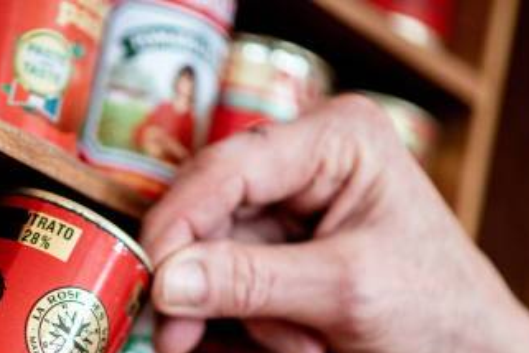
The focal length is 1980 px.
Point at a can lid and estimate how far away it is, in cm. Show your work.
Position in the image: (88, 216)
Endpoints: (22, 187), (152, 263)
Size in pixels = √((152 - 22)² + (263 - 187)²) = 151 px
True size ≈ 5.0 cm
Depth = focal length × true size / size in pixels = 1980 × 5.0 / 151 = 65.6 cm
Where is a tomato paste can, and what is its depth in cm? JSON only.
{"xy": [23, 332], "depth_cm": 64.4}
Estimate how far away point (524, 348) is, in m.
0.758
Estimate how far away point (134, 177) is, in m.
0.708
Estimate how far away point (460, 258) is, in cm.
74.5
